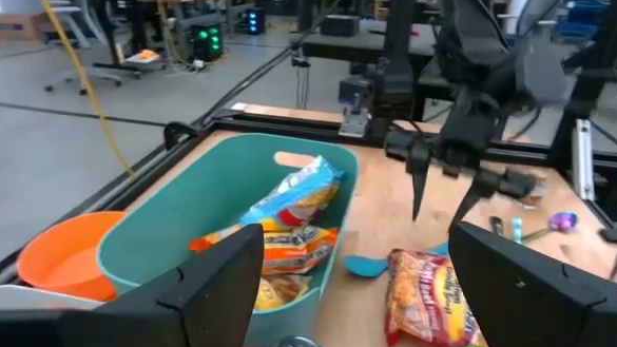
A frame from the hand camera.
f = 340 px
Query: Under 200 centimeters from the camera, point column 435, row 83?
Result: yes
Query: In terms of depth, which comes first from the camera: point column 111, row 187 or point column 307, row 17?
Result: point column 307, row 17
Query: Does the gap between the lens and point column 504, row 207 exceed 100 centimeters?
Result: no
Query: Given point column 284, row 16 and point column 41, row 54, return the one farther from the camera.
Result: point column 284, row 16
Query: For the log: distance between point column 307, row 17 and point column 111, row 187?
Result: 164 centimeters
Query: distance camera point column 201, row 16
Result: 473 centimeters
